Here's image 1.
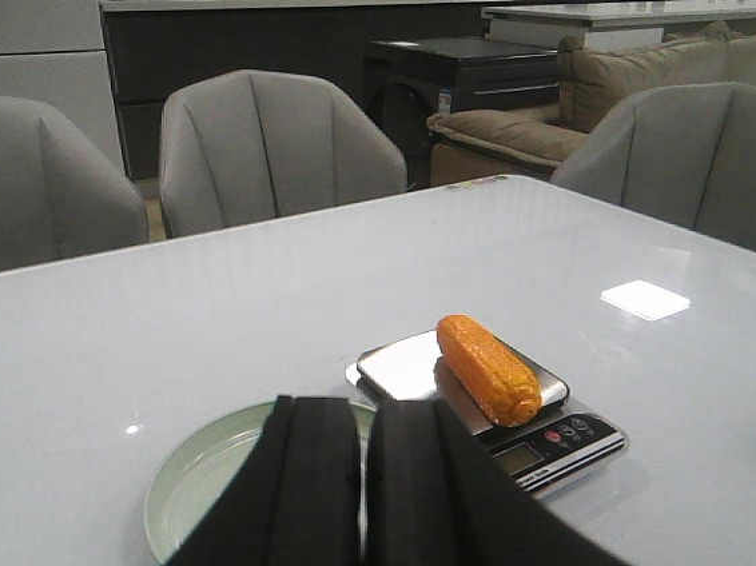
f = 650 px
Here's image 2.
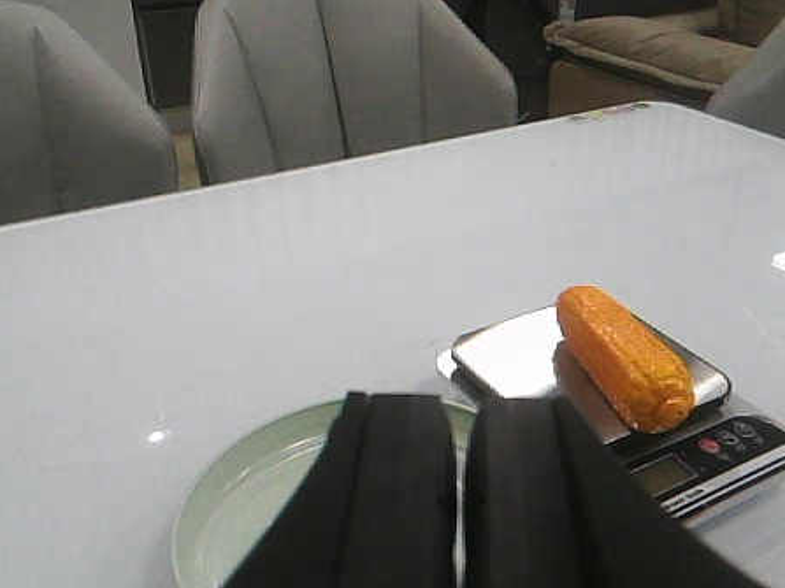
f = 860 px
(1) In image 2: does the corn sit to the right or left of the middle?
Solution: right
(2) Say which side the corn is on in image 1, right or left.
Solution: right
